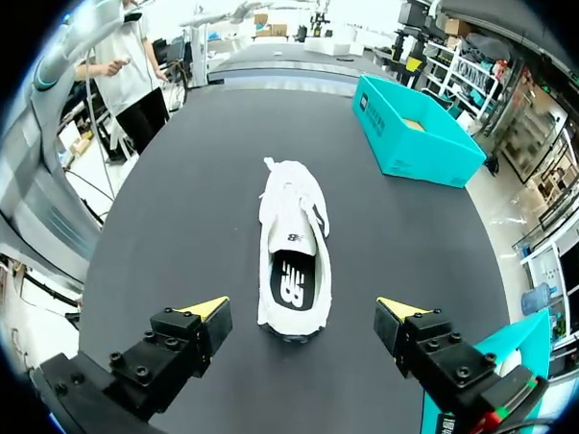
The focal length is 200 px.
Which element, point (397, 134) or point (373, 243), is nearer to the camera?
point (373, 243)

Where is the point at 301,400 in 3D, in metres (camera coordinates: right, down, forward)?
(0.010, 0.245, 0.186)

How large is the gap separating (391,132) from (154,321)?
487mm

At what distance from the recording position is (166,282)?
0.896ft

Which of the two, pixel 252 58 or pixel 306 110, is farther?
pixel 252 58

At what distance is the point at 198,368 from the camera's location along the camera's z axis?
0.07m

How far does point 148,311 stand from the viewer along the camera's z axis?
24.2cm

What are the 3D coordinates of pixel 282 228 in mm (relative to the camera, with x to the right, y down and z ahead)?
(-8, 13, 242)

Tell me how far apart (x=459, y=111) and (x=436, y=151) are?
363.8cm

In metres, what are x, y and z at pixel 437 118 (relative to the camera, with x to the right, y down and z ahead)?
(0.516, -0.365, 0.514)

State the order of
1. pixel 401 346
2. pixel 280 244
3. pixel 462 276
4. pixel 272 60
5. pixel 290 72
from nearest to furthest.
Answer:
pixel 401 346 < pixel 280 244 < pixel 462 276 < pixel 290 72 < pixel 272 60

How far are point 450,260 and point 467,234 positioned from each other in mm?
117

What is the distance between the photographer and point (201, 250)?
310mm

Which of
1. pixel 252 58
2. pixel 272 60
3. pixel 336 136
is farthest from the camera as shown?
pixel 252 58

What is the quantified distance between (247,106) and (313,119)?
0.23 meters

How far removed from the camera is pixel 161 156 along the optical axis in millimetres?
452

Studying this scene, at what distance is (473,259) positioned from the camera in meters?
0.31

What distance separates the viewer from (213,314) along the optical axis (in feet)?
0.30

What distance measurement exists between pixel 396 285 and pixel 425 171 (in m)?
0.30

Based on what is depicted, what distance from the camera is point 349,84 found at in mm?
986

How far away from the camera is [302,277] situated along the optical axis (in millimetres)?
254

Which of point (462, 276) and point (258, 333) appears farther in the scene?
point (462, 276)

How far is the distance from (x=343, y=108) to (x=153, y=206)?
25.37 inches
